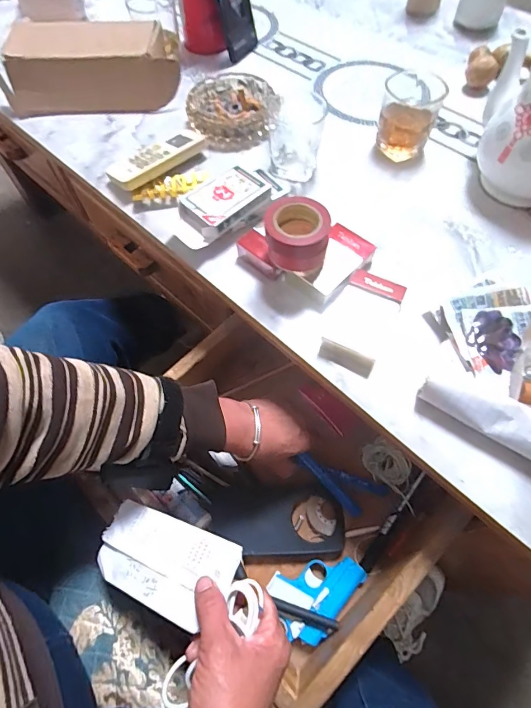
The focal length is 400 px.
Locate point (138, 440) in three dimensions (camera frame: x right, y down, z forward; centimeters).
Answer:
(-10.8, 7.3, 34.0)

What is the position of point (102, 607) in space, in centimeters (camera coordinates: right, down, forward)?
(-16.5, 25.5, 40.2)

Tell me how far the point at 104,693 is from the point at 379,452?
382 mm

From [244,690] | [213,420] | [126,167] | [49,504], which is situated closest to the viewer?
[244,690]

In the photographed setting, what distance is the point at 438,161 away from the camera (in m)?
0.543

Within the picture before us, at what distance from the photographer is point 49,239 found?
3.582 feet

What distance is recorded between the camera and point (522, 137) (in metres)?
0.427

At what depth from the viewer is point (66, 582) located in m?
0.411

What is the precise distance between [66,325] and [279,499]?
344 millimetres

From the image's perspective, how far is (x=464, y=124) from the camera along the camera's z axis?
0.579m

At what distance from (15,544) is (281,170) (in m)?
0.540

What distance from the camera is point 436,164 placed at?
0.540 metres

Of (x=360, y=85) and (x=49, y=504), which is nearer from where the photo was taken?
(x=49, y=504)

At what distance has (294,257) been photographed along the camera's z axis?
1.294ft

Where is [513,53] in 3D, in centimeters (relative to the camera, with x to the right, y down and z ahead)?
(28.2, -34.2, 45.5)

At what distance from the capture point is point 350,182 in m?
0.530

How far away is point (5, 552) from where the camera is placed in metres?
0.406

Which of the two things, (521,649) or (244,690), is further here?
(521,649)

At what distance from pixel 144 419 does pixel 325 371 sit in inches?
6.89

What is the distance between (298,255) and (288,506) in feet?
1.042

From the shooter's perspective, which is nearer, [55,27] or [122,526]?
[122,526]

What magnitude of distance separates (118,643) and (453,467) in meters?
0.356

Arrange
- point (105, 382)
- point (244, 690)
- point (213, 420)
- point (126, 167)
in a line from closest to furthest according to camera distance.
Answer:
point (244, 690) < point (105, 382) < point (213, 420) < point (126, 167)
